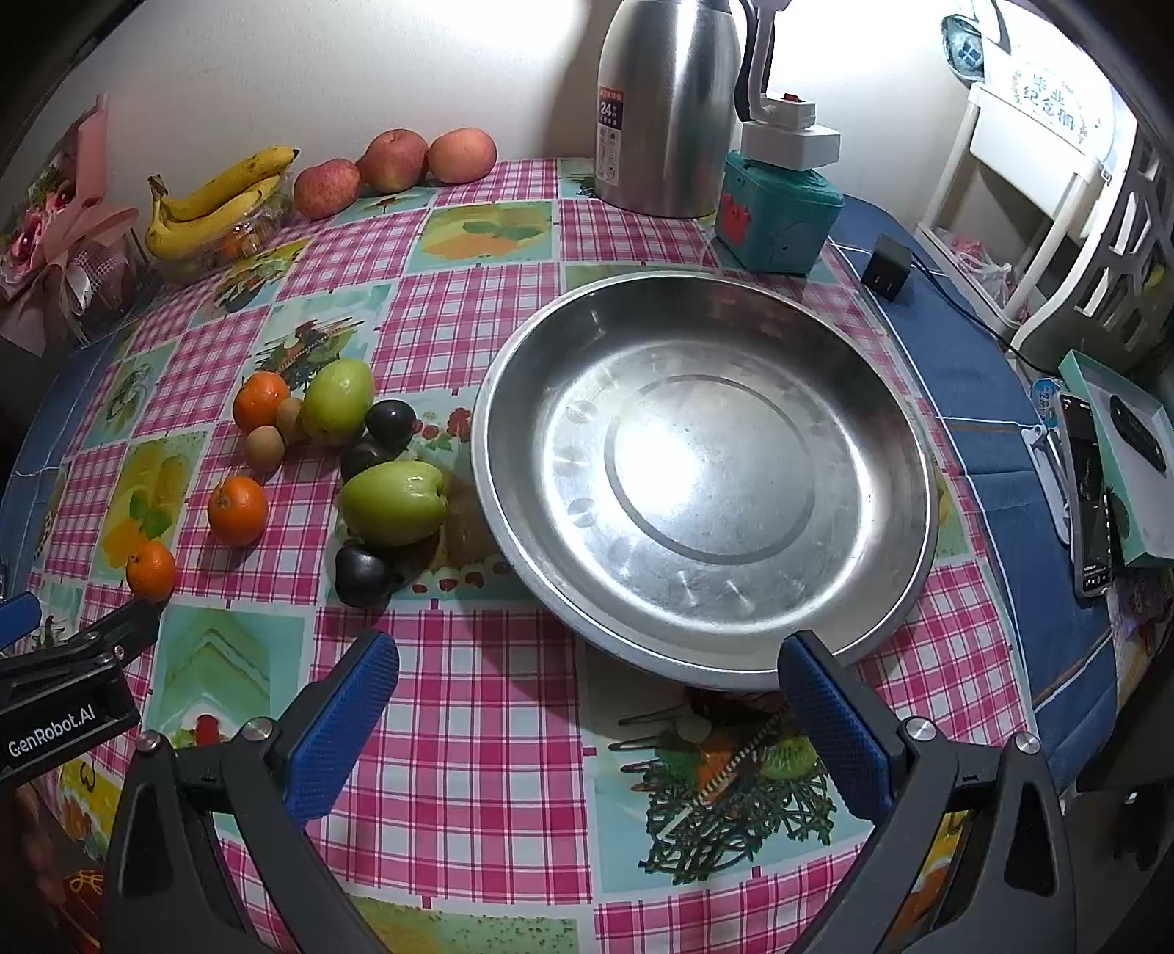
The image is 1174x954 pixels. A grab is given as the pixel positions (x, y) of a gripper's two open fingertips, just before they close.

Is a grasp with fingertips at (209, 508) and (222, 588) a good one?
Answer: No

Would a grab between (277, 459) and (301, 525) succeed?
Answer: No

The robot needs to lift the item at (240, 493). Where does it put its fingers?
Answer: [[214, 545], [282, 488]]

